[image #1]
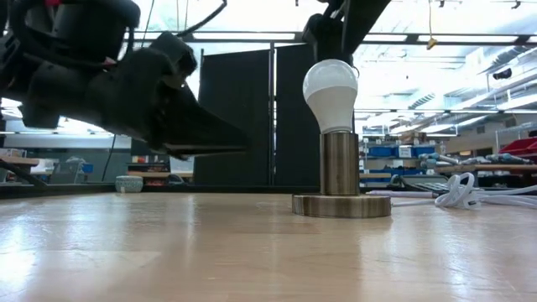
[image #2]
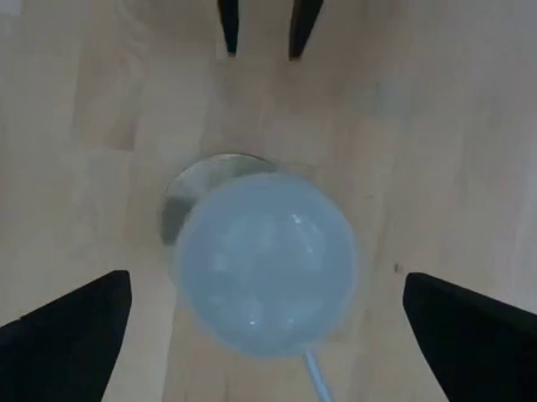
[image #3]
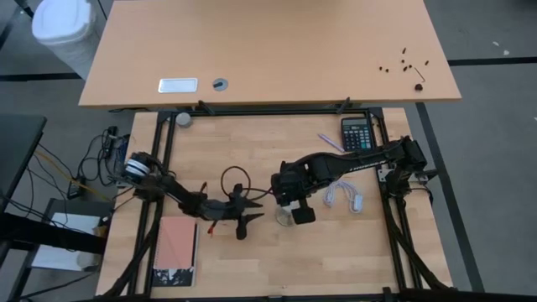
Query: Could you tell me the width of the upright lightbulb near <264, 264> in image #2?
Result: 6 cm.
